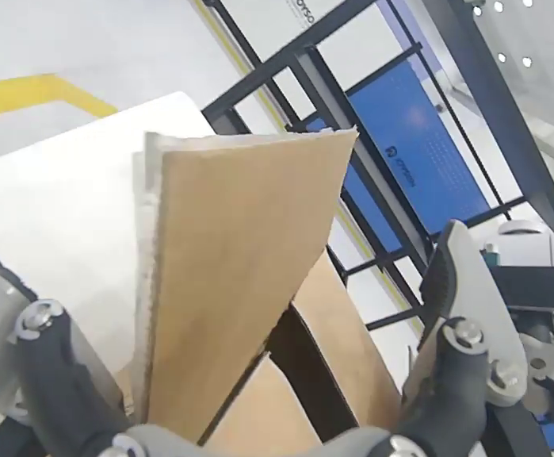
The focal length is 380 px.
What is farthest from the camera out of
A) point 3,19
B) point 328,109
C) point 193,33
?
point 193,33

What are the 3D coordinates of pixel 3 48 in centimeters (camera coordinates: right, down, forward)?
(-85.6, -56.1, 109.6)

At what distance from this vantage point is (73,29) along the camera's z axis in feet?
4.67

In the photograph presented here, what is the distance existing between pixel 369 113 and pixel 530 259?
2.77 m

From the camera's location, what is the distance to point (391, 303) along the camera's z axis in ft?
10.51

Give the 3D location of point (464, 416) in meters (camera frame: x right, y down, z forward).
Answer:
(0.034, 0.034, 0.070)

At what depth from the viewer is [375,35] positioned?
270.0 centimetres

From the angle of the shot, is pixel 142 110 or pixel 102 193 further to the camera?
pixel 142 110

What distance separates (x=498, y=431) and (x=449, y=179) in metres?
3.34

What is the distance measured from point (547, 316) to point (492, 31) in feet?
21.34

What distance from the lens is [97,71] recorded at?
56.78 inches

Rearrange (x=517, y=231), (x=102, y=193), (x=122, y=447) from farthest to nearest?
(x=517, y=231) > (x=102, y=193) > (x=122, y=447)

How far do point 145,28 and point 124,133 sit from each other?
1.82 metres

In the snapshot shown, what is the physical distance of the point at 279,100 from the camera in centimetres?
315.1

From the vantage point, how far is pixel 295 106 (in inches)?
125.81

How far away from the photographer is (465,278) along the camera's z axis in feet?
0.34

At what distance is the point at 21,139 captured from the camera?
101.3 centimetres

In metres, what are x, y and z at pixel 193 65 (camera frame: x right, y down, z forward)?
(-0.506, -0.990, 2.240)

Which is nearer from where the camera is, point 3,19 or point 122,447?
point 122,447

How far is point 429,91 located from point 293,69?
7.832ft

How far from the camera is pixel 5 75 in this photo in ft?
3.50

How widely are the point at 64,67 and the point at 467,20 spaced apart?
4.229 feet
